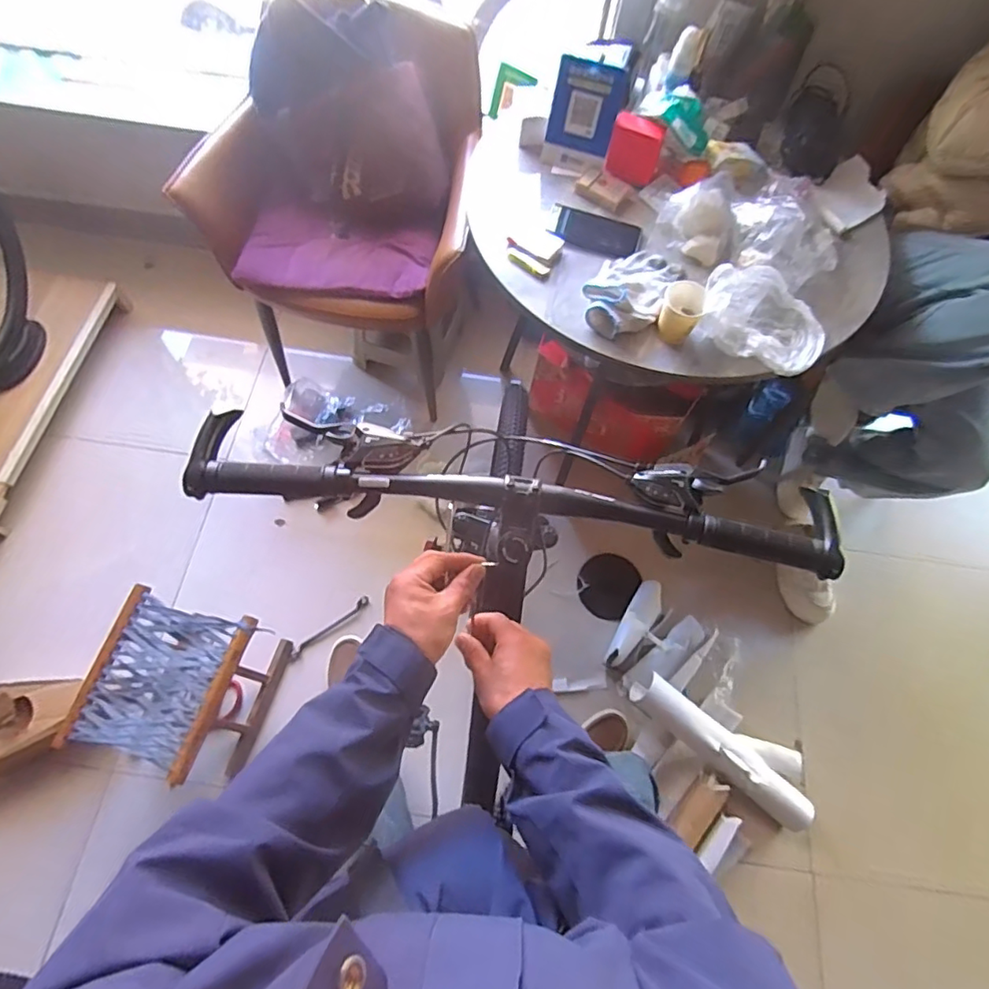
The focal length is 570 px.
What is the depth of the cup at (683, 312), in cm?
90.7
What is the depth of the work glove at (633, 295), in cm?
93.5
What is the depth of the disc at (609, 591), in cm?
144.7
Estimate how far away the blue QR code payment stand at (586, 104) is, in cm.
101.9
